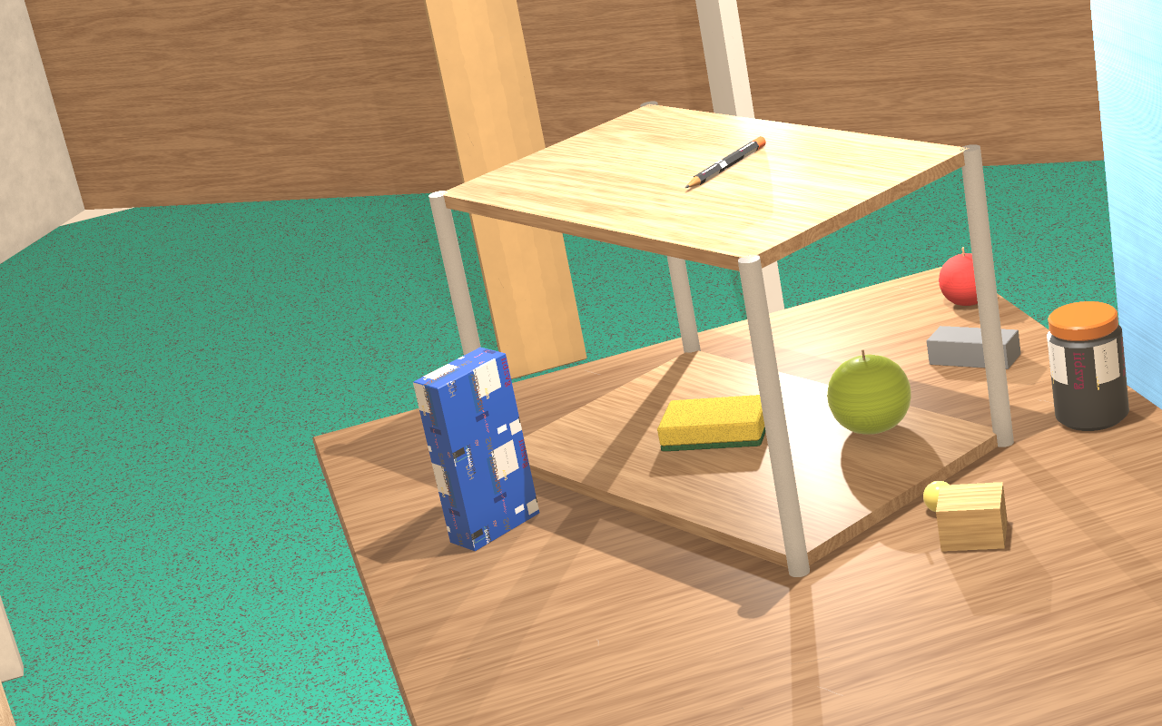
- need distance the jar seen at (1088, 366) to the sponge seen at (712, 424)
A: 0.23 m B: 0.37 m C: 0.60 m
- B
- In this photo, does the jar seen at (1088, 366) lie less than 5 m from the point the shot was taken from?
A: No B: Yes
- B
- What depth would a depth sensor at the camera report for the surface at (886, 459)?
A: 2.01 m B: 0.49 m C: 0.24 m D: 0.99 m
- A
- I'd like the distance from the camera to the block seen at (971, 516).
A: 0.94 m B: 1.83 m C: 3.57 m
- B
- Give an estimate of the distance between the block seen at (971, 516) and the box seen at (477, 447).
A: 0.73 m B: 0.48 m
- B
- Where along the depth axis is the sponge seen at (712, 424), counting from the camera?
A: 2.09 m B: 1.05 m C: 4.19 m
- A
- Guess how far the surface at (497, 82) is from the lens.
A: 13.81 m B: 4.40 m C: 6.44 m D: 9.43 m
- B
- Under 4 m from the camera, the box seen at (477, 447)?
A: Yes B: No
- A
